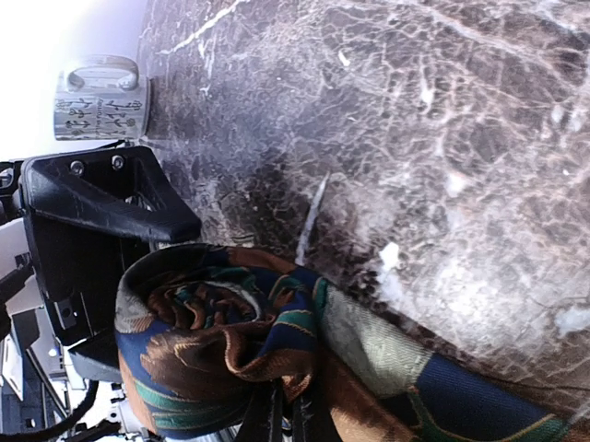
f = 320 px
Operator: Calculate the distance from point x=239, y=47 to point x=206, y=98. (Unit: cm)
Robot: 4.6 centimetres
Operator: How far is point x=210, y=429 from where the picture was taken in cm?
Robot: 7.8 centimetres
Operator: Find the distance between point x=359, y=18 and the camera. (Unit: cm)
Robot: 7.6 centimetres
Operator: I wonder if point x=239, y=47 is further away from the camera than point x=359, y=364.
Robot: Yep
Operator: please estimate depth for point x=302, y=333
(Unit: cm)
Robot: 7.9 centimetres
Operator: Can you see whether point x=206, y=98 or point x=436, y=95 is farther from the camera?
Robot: Point x=206, y=98
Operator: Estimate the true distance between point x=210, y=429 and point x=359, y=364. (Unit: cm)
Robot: 4.9 centimetres
